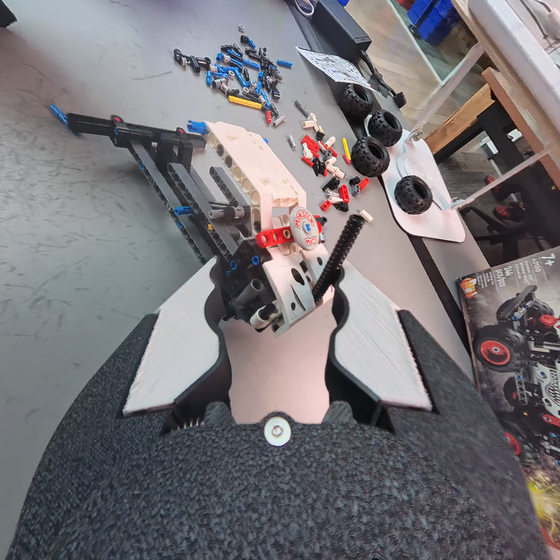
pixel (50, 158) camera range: 16.7 cm
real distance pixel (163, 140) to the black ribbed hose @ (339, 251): 15.1 cm
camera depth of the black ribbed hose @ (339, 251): 11.1 cm
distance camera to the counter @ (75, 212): 16.2 cm
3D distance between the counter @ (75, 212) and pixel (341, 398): 20.1 cm
